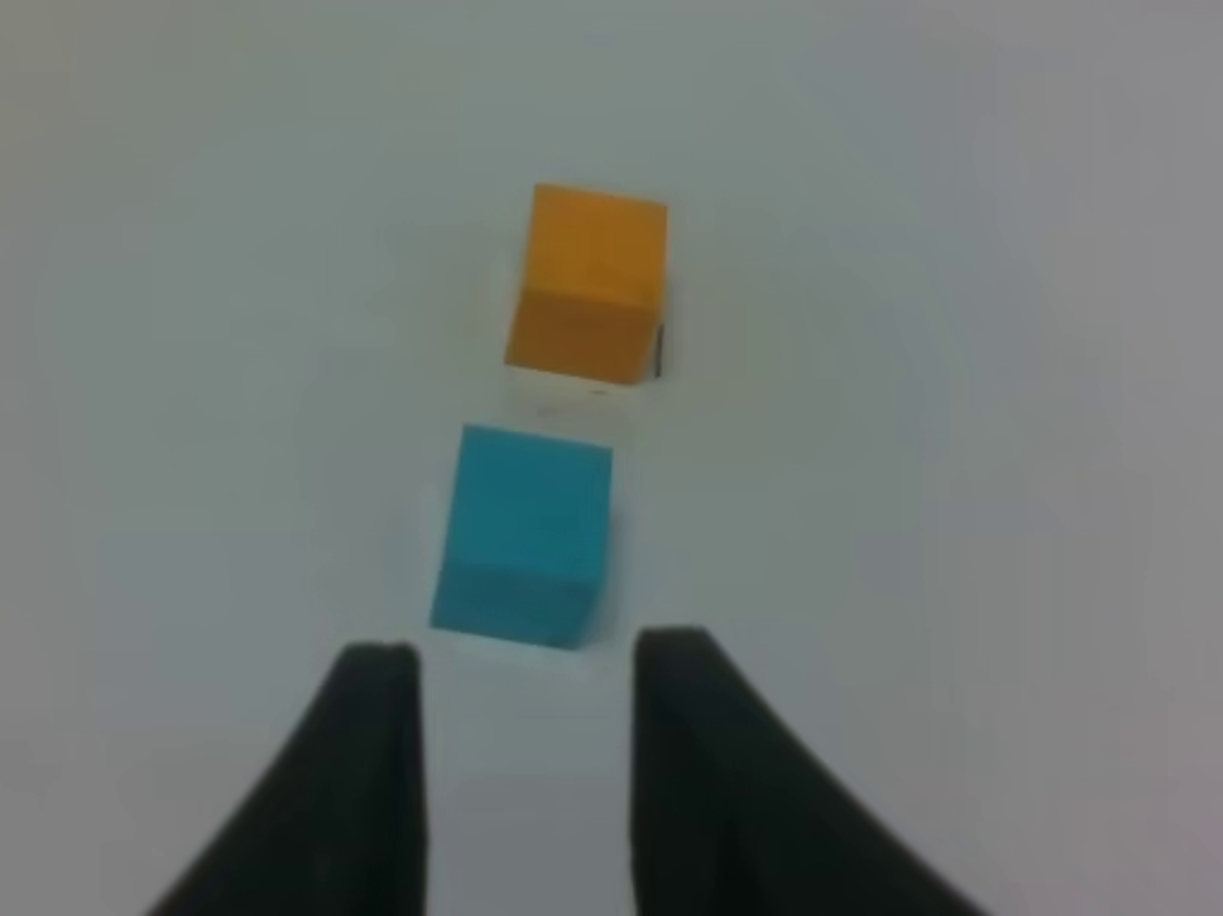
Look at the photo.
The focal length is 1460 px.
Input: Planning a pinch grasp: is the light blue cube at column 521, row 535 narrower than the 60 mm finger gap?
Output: Yes
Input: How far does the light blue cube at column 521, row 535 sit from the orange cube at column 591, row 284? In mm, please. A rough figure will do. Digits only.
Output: 83
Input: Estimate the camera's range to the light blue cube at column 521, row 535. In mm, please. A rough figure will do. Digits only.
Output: 361
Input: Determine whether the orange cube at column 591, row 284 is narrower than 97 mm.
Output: Yes
